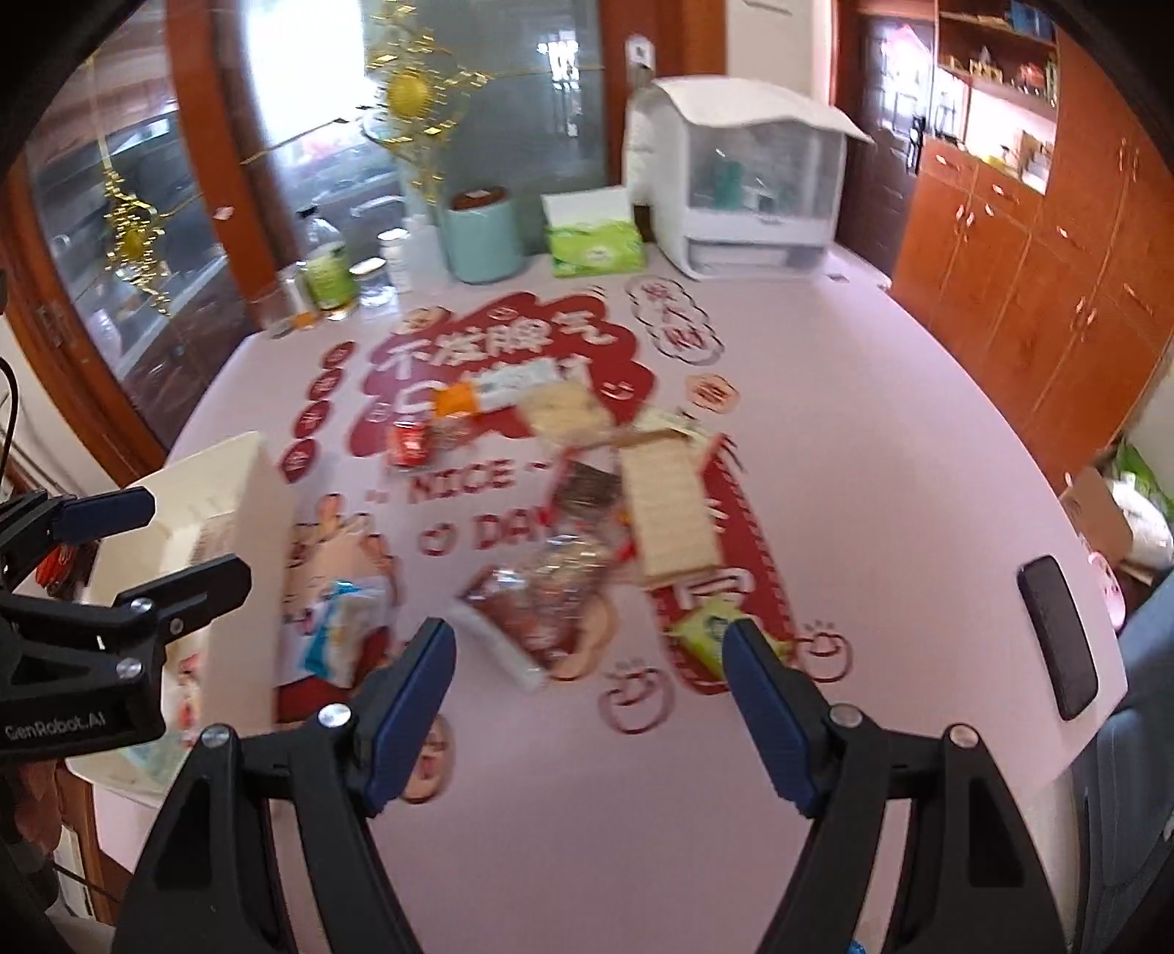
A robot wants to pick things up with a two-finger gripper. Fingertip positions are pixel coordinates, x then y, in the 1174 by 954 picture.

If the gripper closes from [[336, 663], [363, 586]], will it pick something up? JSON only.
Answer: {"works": false, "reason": "finger_hits_object"}

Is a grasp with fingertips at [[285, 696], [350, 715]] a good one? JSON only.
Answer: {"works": false, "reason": "misses"}

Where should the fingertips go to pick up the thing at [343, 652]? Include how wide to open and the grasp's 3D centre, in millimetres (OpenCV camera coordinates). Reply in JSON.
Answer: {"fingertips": [[331, 691], [365, 580]], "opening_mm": 90, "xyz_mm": [-176, 94, 284]}

